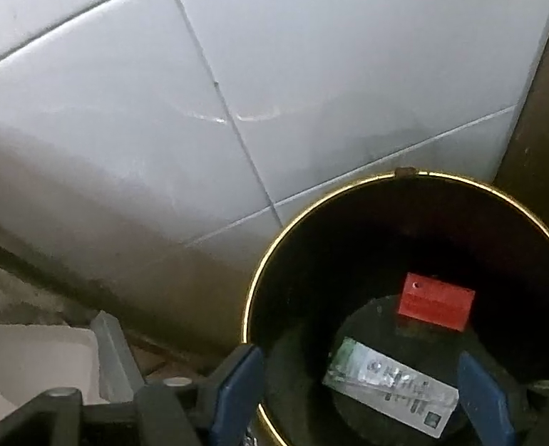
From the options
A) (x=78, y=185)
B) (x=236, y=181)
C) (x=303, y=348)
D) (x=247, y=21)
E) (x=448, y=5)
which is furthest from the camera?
(x=303, y=348)

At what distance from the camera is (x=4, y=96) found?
0.767 ft

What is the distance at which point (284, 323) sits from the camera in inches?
16.10

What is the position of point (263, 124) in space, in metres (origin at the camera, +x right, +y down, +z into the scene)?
(-0.008, -0.063, 0.336)

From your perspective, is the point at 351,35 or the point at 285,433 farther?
the point at 285,433

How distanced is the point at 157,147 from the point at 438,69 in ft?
0.630

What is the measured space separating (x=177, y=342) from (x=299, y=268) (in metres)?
0.276

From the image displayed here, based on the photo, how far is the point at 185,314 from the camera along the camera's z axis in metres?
0.575

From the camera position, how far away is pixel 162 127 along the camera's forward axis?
0.992 ft

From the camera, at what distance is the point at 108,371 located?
0.403 metres

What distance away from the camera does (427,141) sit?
42.5 centimetres

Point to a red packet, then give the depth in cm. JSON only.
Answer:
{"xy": [436, 303], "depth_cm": 44.9}

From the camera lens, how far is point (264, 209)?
43.9 cm

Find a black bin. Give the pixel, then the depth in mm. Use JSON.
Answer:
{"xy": [542, 239], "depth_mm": 336}

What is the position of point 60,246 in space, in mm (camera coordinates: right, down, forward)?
(-159, 17, 371)

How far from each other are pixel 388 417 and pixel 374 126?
0.261m

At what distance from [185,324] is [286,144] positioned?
0.311 m

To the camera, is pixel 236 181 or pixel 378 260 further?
pixel 378 260

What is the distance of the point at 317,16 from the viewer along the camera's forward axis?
265 millimetres
